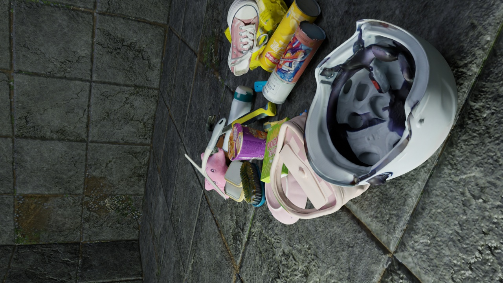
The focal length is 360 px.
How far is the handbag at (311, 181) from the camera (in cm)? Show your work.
Edge pixels: (282, 123), (349, 200)
Real size across the line of sight ≈ 21.1 cm
Size in pixels = sqrt((349 - 282)^2 + (200 - 123)^2) = 102 px
Distance from the camera = focal length * real size / size in pixels = 360 * 21.1 / 102 = 74.5 cm
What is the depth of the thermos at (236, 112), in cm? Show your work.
Edge pixels: (243, 85), (226, 152)
Real size across the line of sight ≈ 22.9 cm
Size in pixels = sqrt((243 - 226)^2 + (152 - 85)^2) = 69 px
Distance from the camera = focal length * real size / size in pixels = 360 * 22.9 / 69 = 119.5 cm
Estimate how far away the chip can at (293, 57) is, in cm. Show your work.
Edge pixels: (316, 25), (269, 101)
Real size across the line of sight ≈ 22.2 cm
Size in pixels = sqrt((316 - 269)^2 + (101 - 25)^2) = 89 px
Distance from the camera = focal length * real size / size in pixels = 360 * 22.2 / 89 = 89.8 cm
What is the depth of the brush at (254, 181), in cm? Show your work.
Edge pixels: (248, 161), (257, 206)
Real size across the line of sight ≈ 13.4 cm
Size in pixels = sqrt((257 - 248)^2 + (206 - 161)^2) = 46 px
Distance from the camera = focal length * real size / size in pixels = 360 * 13.4 / 46 = 104.9 cm
